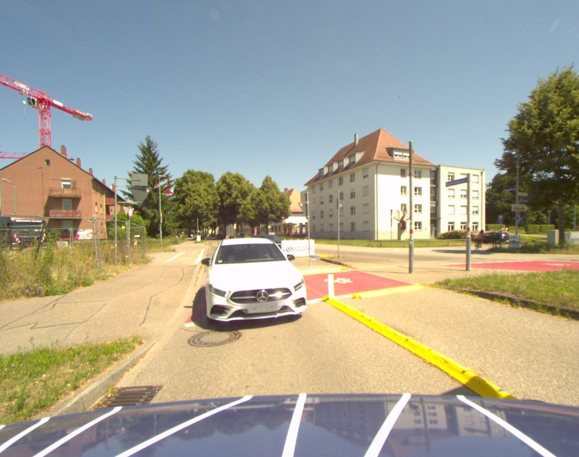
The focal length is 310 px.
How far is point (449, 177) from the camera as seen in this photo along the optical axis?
162 ft

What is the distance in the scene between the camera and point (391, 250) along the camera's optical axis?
25765 mm

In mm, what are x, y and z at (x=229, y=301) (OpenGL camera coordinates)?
(-926, -1151, -4823)

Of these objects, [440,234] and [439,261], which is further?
[440,234]

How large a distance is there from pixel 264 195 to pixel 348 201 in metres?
14.1

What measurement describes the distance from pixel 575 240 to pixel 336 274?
23.6 metres

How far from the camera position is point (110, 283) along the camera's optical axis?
33.0ft

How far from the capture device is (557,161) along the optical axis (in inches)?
776

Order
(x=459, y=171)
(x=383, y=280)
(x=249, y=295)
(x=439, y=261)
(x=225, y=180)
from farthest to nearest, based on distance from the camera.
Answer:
(x=225, y=180), (x=459, y=171), (x=439, y=261), (x=383, y=280), (x=249, y=295)

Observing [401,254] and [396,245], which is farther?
[396,245]

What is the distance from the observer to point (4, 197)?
39.5 metres

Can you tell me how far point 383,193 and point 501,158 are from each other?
2346 cm

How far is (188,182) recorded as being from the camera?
79.9 meters

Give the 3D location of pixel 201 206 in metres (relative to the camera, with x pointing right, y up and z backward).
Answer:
(-18.39, 4.44, -66.34)

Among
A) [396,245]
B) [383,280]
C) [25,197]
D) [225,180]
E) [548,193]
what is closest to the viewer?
[383,280]

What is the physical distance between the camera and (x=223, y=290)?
198 inches

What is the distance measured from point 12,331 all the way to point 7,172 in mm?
45746

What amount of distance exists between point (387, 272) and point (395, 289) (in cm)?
365

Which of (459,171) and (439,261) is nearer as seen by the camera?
(439,261)

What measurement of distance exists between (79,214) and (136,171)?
13159 millimetres

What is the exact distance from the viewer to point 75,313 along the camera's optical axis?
6720 mm

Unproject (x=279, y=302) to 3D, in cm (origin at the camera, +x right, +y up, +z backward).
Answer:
(-15, -121, -495)

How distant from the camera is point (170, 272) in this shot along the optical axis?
41.7 ft
